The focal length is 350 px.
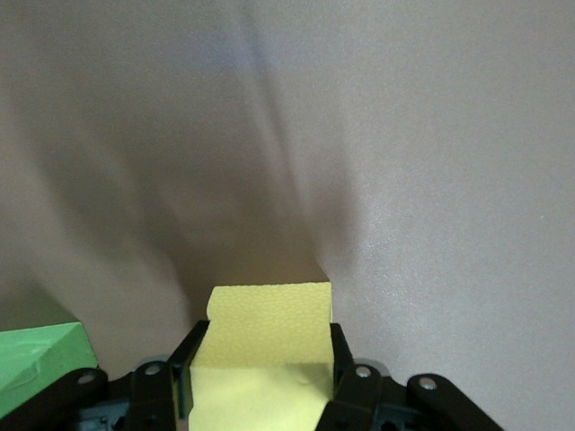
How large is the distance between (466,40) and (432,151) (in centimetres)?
4.5

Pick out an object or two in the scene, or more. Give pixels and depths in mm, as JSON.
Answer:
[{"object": "yellow block", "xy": [267, 337], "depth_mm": 133}]

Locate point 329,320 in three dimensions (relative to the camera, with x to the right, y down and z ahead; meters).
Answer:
(0.016, 0.041, 0.143)

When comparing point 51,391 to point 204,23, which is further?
point 204,23

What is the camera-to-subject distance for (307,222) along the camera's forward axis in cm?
16.6

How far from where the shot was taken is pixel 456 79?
0.144 m

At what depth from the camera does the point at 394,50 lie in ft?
0.465

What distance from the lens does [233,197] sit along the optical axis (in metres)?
0.163

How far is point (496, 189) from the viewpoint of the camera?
157 millimetres

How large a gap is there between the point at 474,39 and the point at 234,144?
108mm

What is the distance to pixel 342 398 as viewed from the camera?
95mm

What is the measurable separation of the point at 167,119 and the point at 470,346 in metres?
0.189

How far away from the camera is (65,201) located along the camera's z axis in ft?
0.549

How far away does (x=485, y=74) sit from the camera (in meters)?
0.143

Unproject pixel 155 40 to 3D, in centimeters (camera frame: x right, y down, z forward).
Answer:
(-5.6, -7.4, 14.4)

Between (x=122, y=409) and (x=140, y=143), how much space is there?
108 mm

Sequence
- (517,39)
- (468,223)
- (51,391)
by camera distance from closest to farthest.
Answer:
1. (51,391)
2. (517,39)
3. (468,223)

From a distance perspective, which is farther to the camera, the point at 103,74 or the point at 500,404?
the point at 500,404
